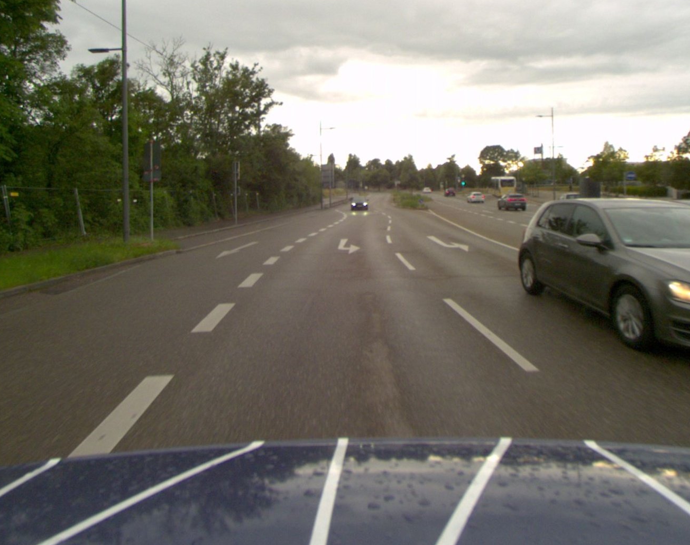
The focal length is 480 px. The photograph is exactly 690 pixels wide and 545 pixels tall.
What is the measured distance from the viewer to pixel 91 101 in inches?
802

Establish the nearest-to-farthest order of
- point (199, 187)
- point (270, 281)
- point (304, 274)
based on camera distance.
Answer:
point (270, 281)
point (304, 274)
point (199, 187)

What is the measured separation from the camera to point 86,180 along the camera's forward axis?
19.2 meters

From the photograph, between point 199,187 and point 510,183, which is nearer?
point 199,187

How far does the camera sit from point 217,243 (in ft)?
61.8

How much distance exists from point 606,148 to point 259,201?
30.8m

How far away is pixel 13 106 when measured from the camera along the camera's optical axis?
14281 mm

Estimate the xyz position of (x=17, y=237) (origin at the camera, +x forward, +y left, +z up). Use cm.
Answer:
(1506, 1028, 115)

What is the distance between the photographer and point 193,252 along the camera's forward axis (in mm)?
16101

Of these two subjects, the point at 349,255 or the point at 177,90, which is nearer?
the point at 349,255

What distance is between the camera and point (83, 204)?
18.5m

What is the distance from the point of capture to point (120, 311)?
25.8 feet

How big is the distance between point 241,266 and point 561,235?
7798 millimetres

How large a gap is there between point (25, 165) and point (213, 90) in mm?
20599

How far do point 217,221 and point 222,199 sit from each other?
6.89ft

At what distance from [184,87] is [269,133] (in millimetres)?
12922

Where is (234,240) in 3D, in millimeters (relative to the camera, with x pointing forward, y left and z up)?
(19822, 4578, 1360)

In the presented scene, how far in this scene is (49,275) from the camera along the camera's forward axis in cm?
1025

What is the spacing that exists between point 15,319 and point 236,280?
3.87 meters

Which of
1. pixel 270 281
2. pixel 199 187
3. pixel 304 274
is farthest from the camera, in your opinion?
pixel 199 187

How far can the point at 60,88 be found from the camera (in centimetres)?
1763

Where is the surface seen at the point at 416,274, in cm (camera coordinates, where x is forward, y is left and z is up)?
(1042, -153, -1)

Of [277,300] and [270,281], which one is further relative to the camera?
[270,281]
